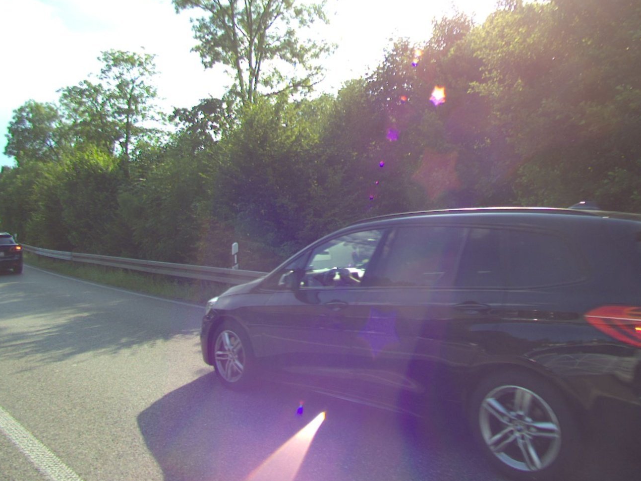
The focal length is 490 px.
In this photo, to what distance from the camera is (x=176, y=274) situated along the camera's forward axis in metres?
12.5

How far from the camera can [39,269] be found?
2165cm

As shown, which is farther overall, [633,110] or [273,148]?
[273,148]

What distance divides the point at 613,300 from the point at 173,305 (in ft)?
28.2

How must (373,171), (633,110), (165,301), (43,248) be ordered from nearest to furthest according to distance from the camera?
(633,110)
(165,301)
(373,171)
(43,248)

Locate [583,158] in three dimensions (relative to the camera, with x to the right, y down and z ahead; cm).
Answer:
(552, -167, 996)

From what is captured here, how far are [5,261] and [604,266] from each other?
18.6 meters

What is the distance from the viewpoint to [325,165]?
41.7ft

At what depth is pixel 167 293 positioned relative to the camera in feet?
40.2

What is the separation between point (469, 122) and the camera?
39.7 ft

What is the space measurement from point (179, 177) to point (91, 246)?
9070mm

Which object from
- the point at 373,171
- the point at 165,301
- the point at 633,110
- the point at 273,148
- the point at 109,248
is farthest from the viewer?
the point at 109,248

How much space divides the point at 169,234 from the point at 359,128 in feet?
22.9

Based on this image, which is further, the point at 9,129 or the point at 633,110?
the point at 9,129

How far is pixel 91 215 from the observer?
72.0 feet

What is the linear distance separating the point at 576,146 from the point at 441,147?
139 inches

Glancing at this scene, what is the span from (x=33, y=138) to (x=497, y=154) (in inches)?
1980

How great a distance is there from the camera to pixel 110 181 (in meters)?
22.0

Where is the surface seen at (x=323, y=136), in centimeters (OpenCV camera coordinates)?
(11, -298, 1451)

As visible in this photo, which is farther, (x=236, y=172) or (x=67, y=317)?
(x=236, y=172)

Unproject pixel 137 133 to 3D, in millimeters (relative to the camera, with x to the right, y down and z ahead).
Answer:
(-13904, -7968, 38574)

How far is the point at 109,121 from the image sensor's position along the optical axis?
146ft

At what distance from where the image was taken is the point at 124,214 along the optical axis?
18.1 metres
